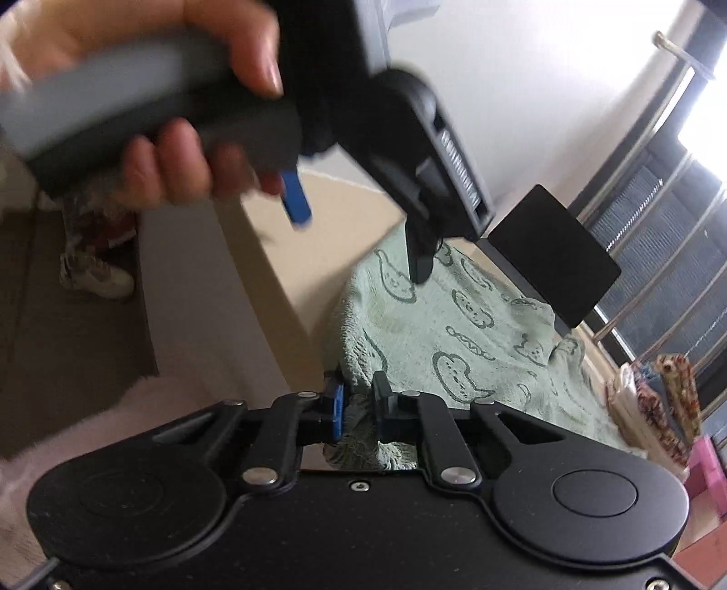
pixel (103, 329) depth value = 0.716 m
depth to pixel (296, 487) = 0.053 m
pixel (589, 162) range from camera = 0.770 m
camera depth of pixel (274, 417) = 0.078 m
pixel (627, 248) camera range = 0.685 m
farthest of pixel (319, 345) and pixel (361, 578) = Pixel (319, 345)
